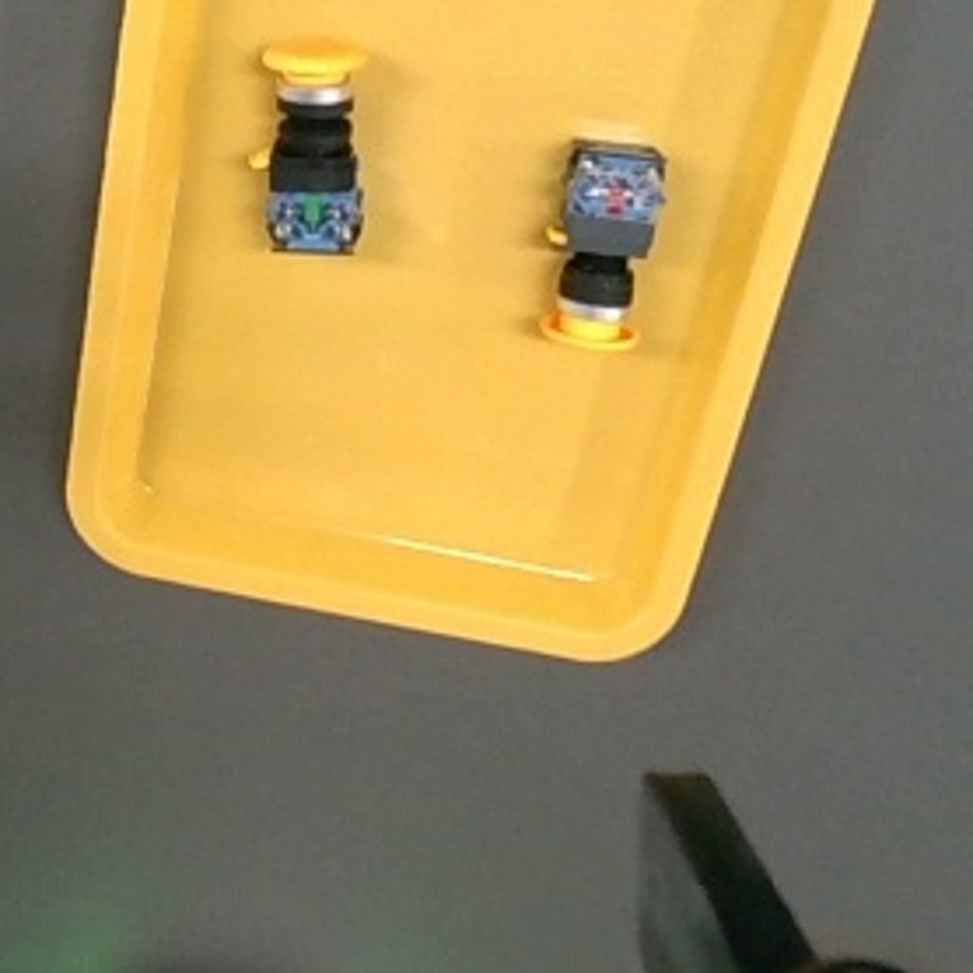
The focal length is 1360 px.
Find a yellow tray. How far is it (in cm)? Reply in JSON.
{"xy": [355, 435], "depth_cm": 58.4}
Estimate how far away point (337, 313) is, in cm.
56.5
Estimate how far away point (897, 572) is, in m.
0.586
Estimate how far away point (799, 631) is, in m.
0.599
